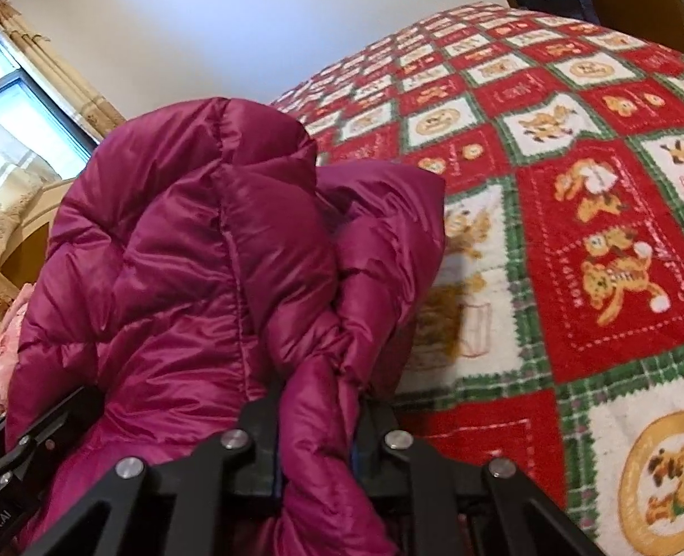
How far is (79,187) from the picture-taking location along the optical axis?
5.73 inches

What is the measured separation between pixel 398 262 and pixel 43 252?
172.0 cm

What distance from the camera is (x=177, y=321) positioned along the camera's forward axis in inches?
4.81

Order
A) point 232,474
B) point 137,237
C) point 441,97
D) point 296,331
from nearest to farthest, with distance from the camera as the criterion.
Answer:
point 232,474 → point 296,331 → point 137,237 → point 441,97

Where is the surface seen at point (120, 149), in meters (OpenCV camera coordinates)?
(-0.112, -0.068, 0.140)

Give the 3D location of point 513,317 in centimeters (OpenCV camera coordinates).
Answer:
(7.9, 1.8, 14.4)

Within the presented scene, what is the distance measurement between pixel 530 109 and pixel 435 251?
219 mm

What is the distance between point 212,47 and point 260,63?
34.4 centimetres

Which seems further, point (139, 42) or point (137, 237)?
point (139, 42)

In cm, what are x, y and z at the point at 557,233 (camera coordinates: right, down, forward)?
(11.5, -2.4, 15.6)

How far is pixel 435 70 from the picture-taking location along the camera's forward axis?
0.444 m

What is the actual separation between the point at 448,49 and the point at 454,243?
1.653 ft

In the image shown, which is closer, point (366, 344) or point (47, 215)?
point (366, 344)

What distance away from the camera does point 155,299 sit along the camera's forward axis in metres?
0.123

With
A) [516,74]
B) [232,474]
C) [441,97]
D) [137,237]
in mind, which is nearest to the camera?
[232,474]

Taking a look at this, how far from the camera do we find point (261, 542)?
60 millimetres

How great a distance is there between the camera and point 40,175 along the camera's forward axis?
1.174 metres

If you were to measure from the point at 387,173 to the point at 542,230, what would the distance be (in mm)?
91

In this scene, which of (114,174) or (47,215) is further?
(47,215)

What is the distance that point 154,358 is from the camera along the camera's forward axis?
0.116 m

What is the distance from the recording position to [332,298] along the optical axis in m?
0.113

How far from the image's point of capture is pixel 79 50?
1.443 meters

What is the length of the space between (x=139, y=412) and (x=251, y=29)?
7.425ft
